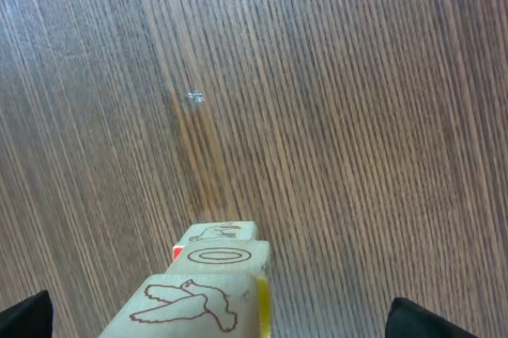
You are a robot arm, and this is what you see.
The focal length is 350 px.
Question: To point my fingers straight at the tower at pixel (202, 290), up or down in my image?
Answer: up

